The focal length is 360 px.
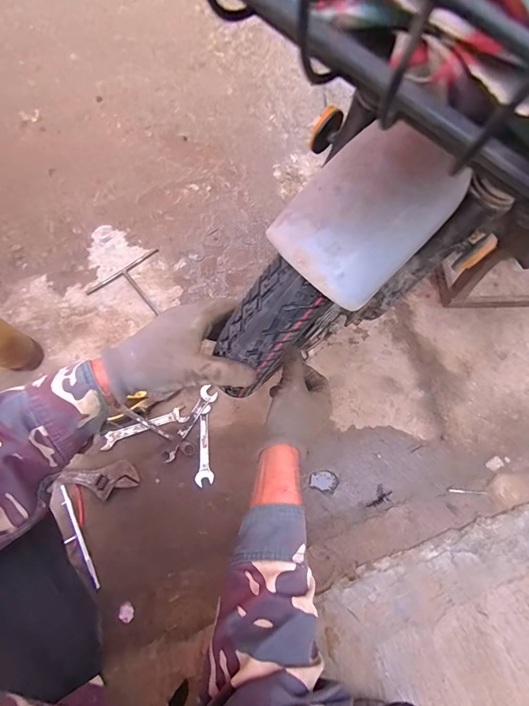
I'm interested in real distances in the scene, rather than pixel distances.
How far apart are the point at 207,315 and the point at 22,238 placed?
2.255 ft

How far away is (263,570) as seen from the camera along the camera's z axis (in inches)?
13.90

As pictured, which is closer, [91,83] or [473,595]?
[473,595]

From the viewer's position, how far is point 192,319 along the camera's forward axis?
357mm

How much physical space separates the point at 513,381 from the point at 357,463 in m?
0.348

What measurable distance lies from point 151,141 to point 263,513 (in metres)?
0.883

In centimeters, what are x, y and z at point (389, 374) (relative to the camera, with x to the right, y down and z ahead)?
(24.8, 4.3, 71.1)

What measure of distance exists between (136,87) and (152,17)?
0.216 metres

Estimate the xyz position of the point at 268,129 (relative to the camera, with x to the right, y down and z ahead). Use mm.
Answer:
(10, -552, 884)

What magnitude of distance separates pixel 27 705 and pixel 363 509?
54.4 cm

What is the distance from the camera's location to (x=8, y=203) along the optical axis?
2.705 ft

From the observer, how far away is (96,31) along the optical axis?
3.123 feet

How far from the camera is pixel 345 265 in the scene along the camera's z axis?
0.269 metres

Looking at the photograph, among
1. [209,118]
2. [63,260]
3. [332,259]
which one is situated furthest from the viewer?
[209,118]

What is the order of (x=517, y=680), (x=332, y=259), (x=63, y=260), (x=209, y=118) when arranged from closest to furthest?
1. (x=332, y=259)
2. (x=517, y=680)
3. (x=63, y=260)
4. (x=209, y=118)

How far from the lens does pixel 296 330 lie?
0.321 m

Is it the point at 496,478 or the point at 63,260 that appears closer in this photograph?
the point at 496,478

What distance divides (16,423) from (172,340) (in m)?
0.148

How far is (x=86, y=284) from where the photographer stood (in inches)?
30.38

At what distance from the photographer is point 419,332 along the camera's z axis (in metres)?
0.731

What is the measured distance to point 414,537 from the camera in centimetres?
61.9

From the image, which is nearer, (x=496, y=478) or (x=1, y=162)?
(x=496, y=478)

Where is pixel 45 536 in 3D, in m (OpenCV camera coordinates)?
(-0.229, 0.192, 0.374)
